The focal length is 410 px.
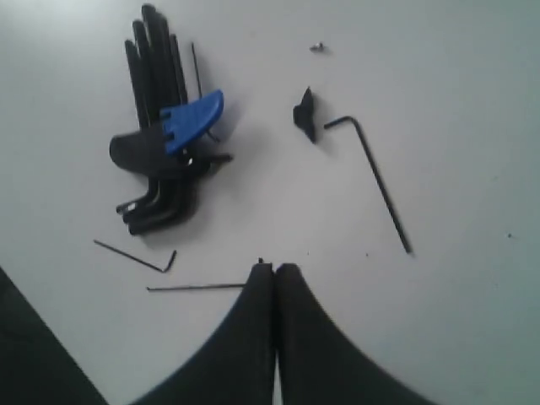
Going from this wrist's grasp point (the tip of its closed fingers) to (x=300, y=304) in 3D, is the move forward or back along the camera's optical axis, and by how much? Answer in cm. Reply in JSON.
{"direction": "back", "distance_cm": 2.8}

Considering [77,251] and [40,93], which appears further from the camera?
[40,93]

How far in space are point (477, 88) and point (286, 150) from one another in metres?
0.12

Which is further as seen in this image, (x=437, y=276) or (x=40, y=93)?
(x=40, y=93)

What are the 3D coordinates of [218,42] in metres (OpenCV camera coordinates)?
(-0.040, -0.111, 0.328)

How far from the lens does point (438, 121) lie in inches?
10.18

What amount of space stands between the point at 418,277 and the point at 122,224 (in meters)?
0.22

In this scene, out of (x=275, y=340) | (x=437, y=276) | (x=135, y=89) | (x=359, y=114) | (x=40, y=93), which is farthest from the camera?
(x=40, y=93)

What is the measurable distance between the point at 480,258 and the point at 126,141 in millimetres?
248

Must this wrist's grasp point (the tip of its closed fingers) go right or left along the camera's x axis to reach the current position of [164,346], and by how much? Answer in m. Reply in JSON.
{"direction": "left", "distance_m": 0.073}

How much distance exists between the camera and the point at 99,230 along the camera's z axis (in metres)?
0.33

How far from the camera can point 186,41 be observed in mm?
341

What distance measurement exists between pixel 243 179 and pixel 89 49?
206 millimetres

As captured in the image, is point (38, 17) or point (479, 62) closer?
point (479, 62)

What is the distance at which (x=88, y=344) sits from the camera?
1.009ft

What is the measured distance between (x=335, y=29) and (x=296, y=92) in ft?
0.17

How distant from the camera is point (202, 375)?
6.7cm

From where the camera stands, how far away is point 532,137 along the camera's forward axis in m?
0.24

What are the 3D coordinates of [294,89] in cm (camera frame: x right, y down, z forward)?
(1.9, -6.7, 29.7)

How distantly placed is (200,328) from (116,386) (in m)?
0.07

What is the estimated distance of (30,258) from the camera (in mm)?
348

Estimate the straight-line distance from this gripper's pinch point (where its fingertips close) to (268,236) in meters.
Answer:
0.16

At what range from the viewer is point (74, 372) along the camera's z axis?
308mm

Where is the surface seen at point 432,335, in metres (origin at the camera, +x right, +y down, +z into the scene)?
(0.092, 0.085, 0.235)

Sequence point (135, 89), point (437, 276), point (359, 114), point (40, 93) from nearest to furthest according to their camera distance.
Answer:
1. point (437, 276)
2. point (359, 114)
3. point (135, 89)
4. point (40, 93)

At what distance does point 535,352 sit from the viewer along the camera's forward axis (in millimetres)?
218

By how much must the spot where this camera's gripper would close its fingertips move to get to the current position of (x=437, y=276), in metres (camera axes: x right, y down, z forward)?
(0.095, 0.021, 0.121)
